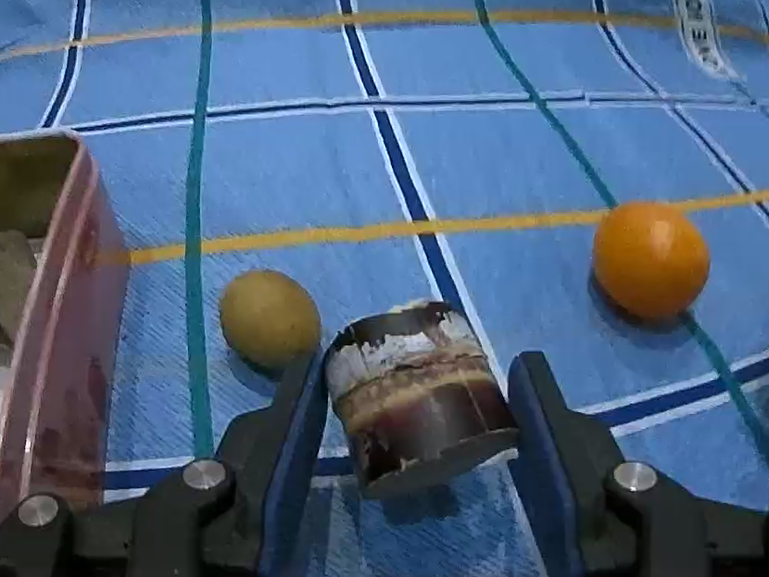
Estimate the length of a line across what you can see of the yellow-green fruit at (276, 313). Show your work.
Physical size ~ 2.6 cm
Edge pixels: (229, 348), (307, 292)
Apparent size = sqrt((307 - 229)**2 + (348 - 292)**2) = 96 px
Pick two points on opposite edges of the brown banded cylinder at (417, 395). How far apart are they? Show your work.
Physical size ~ 3.0 cm
Edge pixels: (342, 424), (490, 368)
Apparent size = sqrt((490 - 342)**2 + (424 - 368)**2) = 158 px
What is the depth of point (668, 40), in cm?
33.0
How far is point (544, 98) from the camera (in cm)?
26.5
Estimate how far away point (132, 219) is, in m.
0.18
